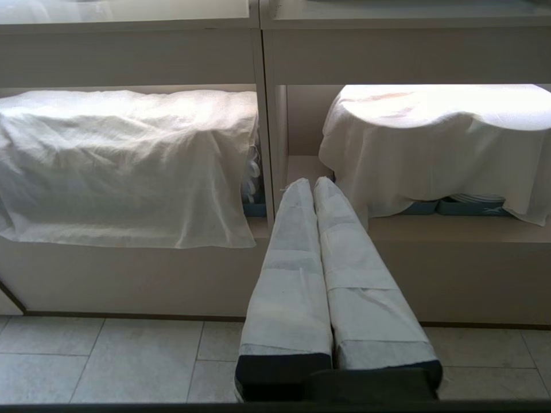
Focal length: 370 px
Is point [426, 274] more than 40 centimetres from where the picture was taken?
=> Yes
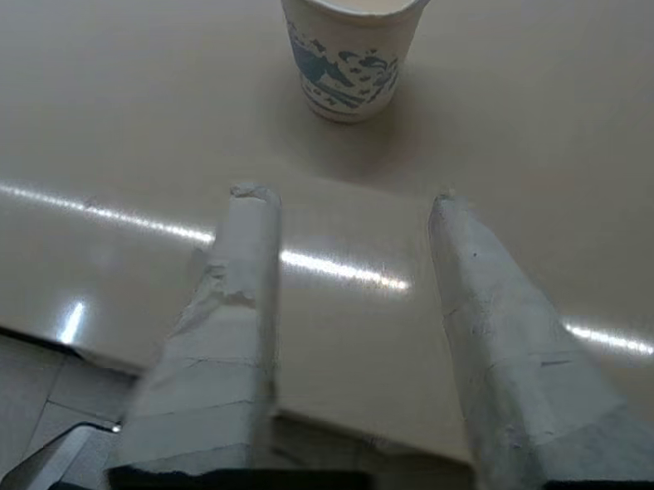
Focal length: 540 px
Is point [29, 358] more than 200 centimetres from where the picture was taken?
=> No
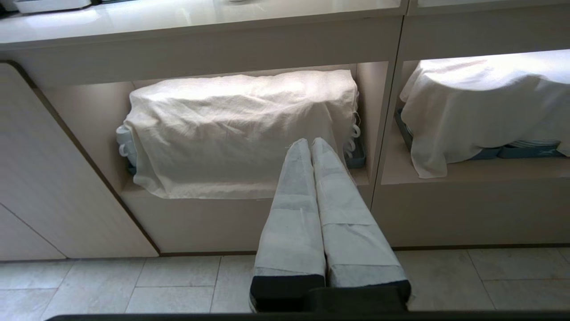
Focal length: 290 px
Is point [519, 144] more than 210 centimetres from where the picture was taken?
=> No
